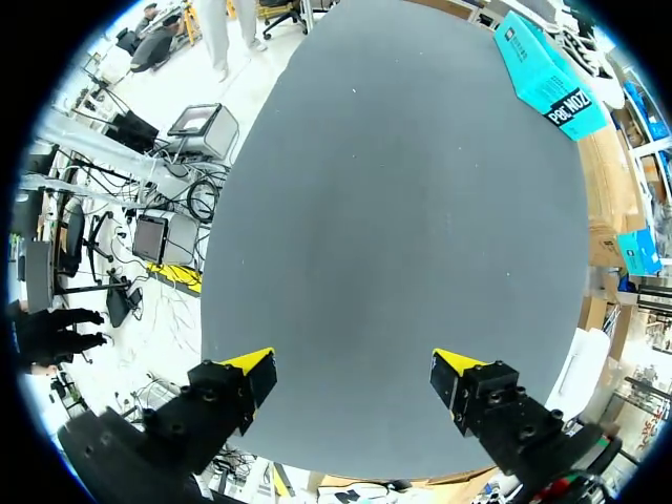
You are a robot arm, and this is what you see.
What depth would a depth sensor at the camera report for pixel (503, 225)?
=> 264 mm.
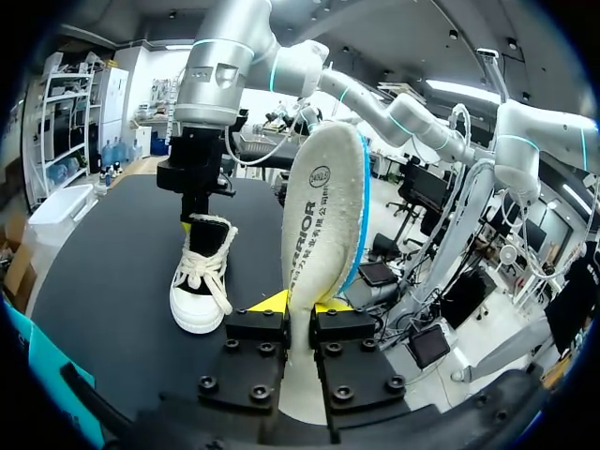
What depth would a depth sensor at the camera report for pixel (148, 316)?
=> 223 mm.
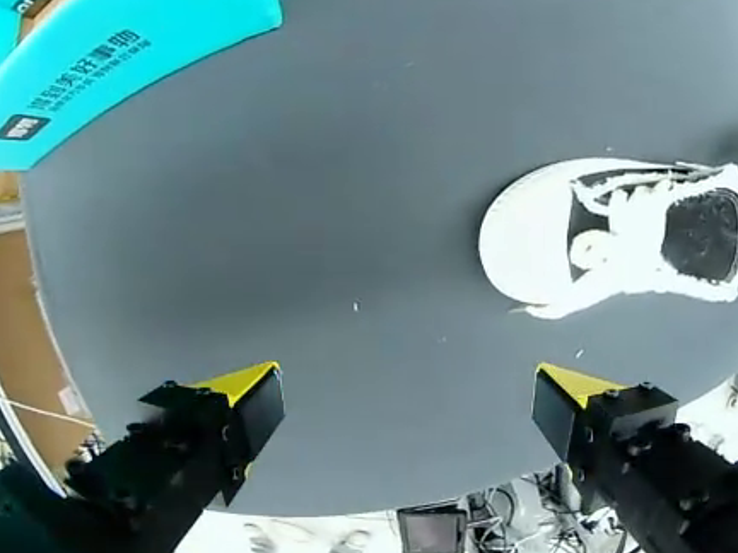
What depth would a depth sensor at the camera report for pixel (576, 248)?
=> 184 mm.
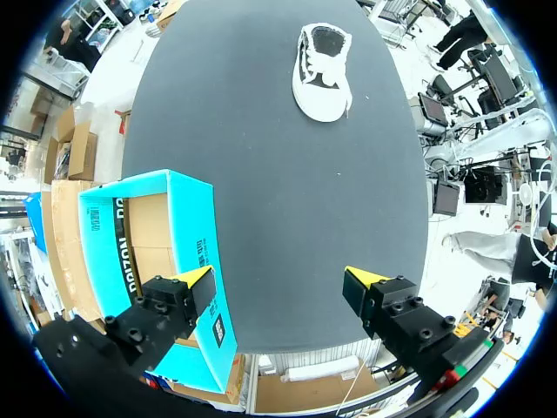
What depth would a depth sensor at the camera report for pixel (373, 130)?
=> 318 mm.
